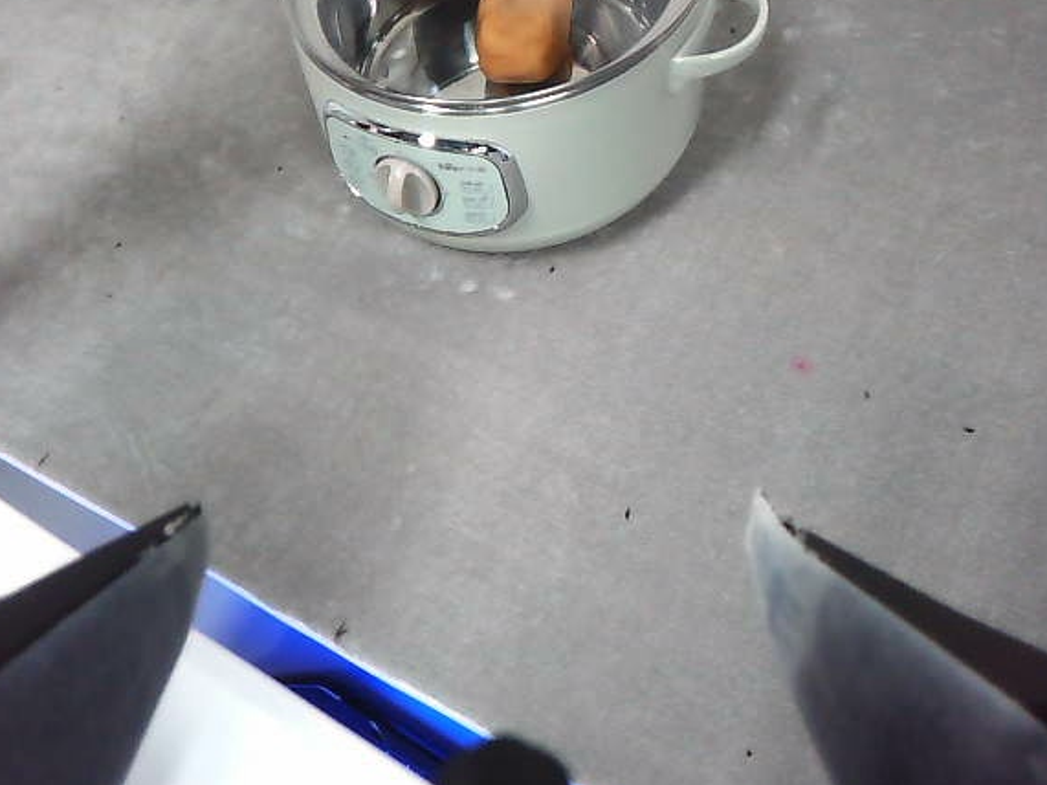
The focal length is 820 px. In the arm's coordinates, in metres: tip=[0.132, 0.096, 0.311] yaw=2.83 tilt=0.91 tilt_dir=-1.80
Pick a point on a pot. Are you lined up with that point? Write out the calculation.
Pot: pixel (475, 165)
Where the gripper would land if lowered straight down: (551, 743)
Error right in the picture ≈ -0.030 m
Error up in the picture ≈ 0.262 m
Picture right, in the arm's axes = (cos(yaw), sin(yaw)) = (cos(2.83), sin(2.83)) = (-0.952, 0.307)
Picture up, in the arm's axes = (-sin(yaw), cos(yaw)) = (-0.307, -0.952)
Move = error right * picture right + error up * picture up = -0.030 * (-0.952, 0.307) + 0.262 * (-0.307, -0.952) = (-0.052, -0.259) m
Goal = tip + move = (0.132, 0.096) + (-0.052, -0.259) = (0.080, -0.163) m
Length of the move = sqrt((-0.052)^2 + (-0.259)^2) = 0.264 m
Lined up (within 0.02 m)? 0.264 >= 0.02, so no
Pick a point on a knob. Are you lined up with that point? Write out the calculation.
Knob: pixel (411, 189)
Where the gripper would land if lowered straight down: (551, 743)
Error right in the picture ≈ -0.066 m
Error up in the picture ≈ 0.264 m
Picture right, in the arm's axes = (cos(yaw), sin(yaw)) = (cos(2.83), sin(2.83)) = (-0.952, 0.307)
Picture up, in the arm's axes = (-sin(yaw), cos(yaw)) = (-0.307, -0.952)
Move = error right * picture right + error up * picture up = -0.066 * (-0.952, 0.307) + 0.264 * (-0.307, -0.952) = (-0.018, -0.272) m
Goal = tip + move = (0.132, 0.096) + (-0.018, -0.272) = (0.114, -0.176) m
Length of the move = sqrt((-0.018)^2 + (-0.272)^2) = 0.273 m
Lined up (within 0.02 m)? 0.273 >= 0.02, so no
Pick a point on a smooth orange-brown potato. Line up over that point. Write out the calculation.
Smooth orange-brown potato: pixel (525, 6)
Where the gripper would land if lowered straight down: (551, 743)
Error right in the picture ≈ -0.002 m
Error up in the picture ≈ 0.386 m
Picture right, in the arm's axes = (cos(yaw), sin(yaw)) = (cos(2.83), sin(2.83)) = (-0.952, 0.307)
Picture up, in the arm's axes = (-sin(yaw), cos(yaw)) = (-0.307, -0.952)
Move = error right * picture right + error up * picture up = -0.002 * (-0.952, 0.307) + 0.386 * (-0.307, -0.952) = (-0.117, -0.368) m
Goal = tip + move = (0.132, 0.096) + (-0.117, -0.368) = (0.015, -0.272) m
Length of the move = sqrt((-0.117)^2 + (-0.368)^2) = 0.386 m
Already lined up (within 0.02 m)? 0.386 >= 0.02, so no
